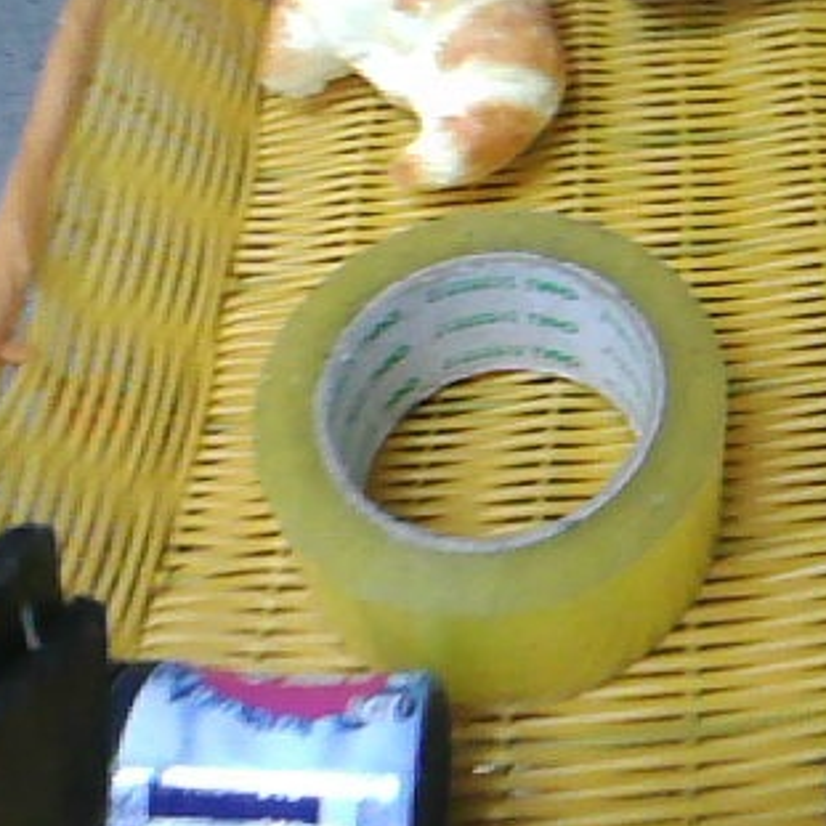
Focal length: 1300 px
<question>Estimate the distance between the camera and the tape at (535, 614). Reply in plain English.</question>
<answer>Seen from the camera, the tape at (535, 614) lies at a depth of 270 mm.</answer>
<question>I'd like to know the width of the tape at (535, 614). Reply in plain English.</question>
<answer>The estimated width of the tape at (535, 614) is 104 mm.</answer>
